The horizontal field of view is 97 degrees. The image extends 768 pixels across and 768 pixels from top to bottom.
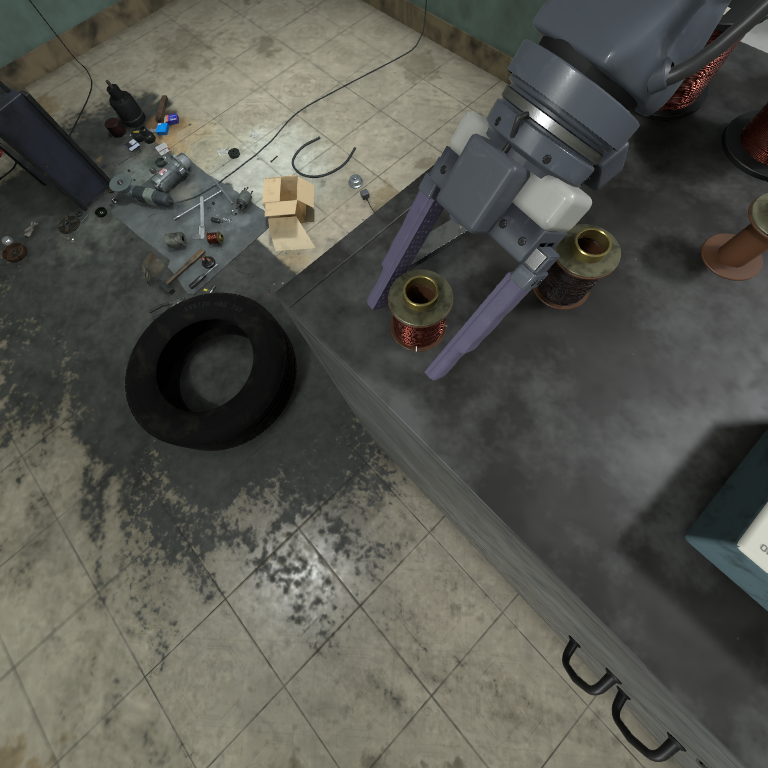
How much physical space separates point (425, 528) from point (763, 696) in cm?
91.5

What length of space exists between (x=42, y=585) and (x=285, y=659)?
33.22 inches

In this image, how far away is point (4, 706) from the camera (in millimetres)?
1011

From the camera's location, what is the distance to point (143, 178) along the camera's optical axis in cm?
163.1

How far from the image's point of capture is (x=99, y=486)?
1.193 metres

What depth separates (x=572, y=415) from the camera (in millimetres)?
278

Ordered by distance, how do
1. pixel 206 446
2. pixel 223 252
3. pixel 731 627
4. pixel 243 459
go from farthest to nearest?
pixel 223 252, pixel 243 459, pixel 206 446, pixel 731 627

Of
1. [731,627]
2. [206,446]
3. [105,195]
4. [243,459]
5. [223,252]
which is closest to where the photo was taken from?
[731,627]

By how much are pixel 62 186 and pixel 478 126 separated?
2.079m

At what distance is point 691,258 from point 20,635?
1.850 m

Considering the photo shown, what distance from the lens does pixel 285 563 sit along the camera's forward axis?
1081 millimetres

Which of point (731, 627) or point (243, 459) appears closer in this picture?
point (731, 627)

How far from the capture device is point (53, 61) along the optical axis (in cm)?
190.7

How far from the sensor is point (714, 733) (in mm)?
213

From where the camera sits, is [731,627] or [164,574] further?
[164,574]

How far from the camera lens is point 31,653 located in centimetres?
104.9

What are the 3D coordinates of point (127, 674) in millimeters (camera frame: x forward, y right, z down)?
(1016, -768, 870)

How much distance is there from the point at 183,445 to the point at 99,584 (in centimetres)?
53.8

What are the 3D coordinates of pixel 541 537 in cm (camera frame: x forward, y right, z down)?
(25.2, 11.7, 11.4)

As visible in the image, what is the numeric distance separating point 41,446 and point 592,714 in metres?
1.975

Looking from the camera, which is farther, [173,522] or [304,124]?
[304,124]

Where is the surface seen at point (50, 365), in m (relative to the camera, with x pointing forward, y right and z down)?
(1.352, -1.329, -0.074)

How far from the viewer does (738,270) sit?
12.03 inches
